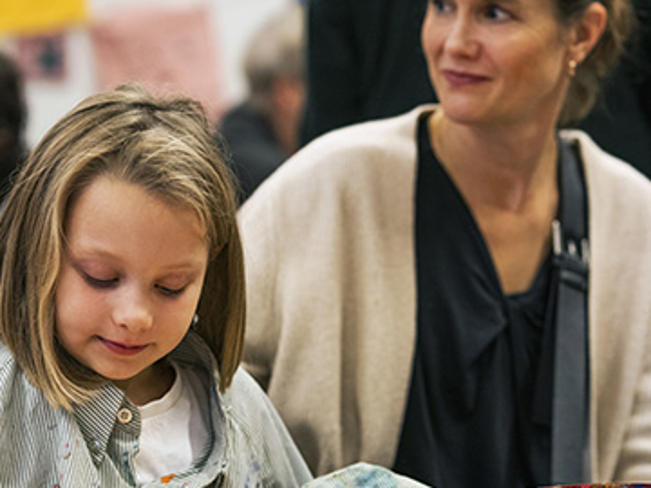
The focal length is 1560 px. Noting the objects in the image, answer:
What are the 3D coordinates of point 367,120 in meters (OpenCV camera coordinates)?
(0.08, -0.24, 2.99)

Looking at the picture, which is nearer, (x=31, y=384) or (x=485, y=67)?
(x=31, y=384)

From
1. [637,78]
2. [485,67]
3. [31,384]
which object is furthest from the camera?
[637,78]

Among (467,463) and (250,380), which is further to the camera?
(467,463)

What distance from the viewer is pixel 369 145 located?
2313 mm

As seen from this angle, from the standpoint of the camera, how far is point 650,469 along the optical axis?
232 cm

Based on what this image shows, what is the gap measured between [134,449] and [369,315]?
66 centimetres

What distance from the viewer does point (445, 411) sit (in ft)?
7.49

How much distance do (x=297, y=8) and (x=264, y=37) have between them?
6.8 inches

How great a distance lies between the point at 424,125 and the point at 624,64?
31.6 inches

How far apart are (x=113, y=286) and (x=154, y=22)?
3468 millimetres

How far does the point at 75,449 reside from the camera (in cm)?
161

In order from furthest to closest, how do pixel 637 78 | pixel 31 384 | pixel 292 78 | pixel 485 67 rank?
pixel 292 78 → pixel 637 78 → pixel 485 67 → pixel 31 384

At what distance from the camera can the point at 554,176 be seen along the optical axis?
243 centimetres

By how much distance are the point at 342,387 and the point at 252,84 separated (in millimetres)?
2441

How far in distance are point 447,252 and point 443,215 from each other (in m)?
0.05

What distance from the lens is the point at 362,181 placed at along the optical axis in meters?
2.28

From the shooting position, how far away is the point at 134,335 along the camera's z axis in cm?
161

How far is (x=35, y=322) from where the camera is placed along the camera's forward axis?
5.33 ft

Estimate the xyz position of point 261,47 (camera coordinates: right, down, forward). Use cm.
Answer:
(-19, -58, 458)

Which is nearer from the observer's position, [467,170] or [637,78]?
[467,170]

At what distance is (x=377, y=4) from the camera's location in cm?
296

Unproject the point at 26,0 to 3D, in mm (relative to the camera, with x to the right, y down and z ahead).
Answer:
(-911, -741, 4721)
